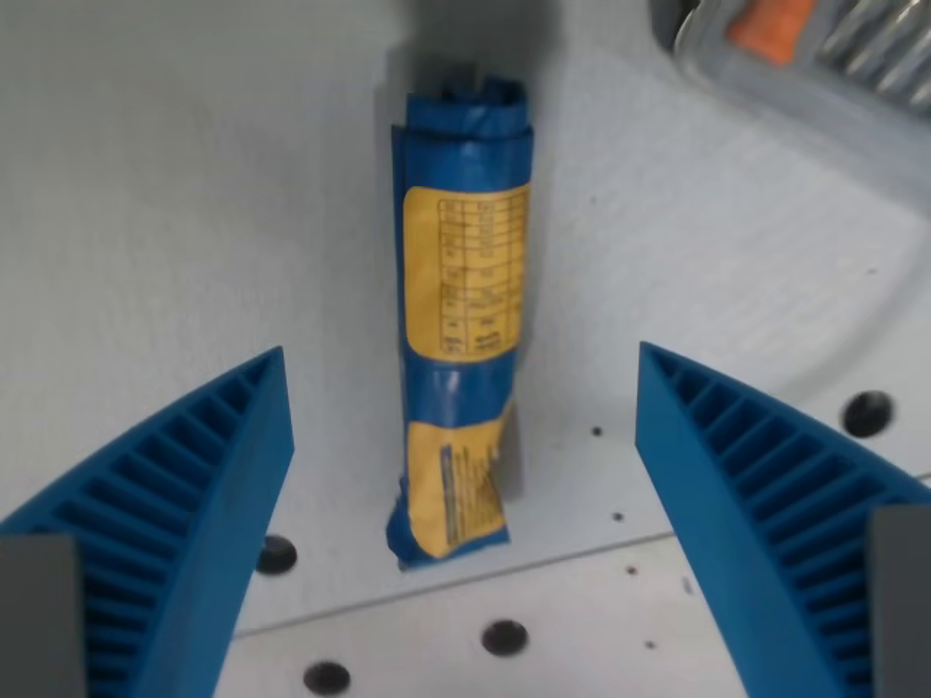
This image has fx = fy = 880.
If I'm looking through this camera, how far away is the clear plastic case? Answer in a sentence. Looking through the camera, the clear plastic case is about 234 mm away.
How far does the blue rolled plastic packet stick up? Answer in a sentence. The blue rolled plastic packet stands 35 mm high.
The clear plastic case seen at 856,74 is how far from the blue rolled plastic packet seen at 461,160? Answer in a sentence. The blue rolled plastic packet seen at 461,160 and the clear plastic case seen at 856,74 sit about 107 mm from each other.
